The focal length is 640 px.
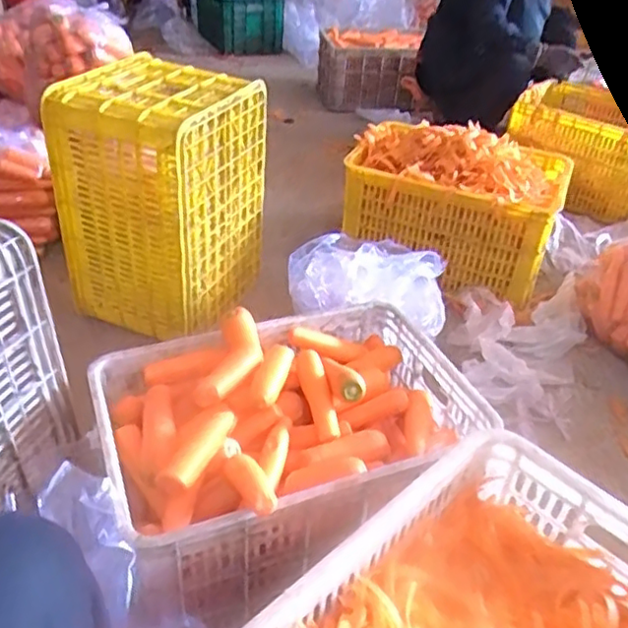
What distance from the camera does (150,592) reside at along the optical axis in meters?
0.773

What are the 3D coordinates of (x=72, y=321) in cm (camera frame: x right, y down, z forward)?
(-55.7, 1.7, 148.0)

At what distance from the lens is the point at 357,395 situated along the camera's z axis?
0.947 meters

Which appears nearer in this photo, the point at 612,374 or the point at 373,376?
the point at 373,376

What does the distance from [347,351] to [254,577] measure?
1.329ft

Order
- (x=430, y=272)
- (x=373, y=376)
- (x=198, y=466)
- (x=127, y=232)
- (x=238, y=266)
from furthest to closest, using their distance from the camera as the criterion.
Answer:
(x=238, y=266)
(x=127, y=232)
(x=430, y=272)
(x=373, y=376)
(x=198, y=466)

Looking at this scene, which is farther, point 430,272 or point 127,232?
point 127,232

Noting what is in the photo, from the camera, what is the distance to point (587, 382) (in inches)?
55.94

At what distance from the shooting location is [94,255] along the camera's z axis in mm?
1420

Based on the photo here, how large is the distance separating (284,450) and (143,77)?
2.768 ft

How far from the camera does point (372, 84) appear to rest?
2.812 m

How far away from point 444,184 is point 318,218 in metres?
0.469

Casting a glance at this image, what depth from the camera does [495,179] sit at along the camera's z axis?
5.213 ft

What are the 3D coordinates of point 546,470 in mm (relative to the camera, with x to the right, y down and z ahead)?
(287, 192, 791)

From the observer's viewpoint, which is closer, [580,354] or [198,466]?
[198,466]

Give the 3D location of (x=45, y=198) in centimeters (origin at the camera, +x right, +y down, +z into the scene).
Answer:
(-67.6, -29.2, 161.8)

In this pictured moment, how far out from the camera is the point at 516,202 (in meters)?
1.530

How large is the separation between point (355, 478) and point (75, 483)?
1.105 ft

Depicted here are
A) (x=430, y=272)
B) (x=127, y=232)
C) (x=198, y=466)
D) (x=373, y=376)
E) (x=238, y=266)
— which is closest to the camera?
(x=198, y=466)

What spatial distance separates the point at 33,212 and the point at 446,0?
61.76 inches

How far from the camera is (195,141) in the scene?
118.4 cm

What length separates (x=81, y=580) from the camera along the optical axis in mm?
484

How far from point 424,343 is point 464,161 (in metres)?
0.723
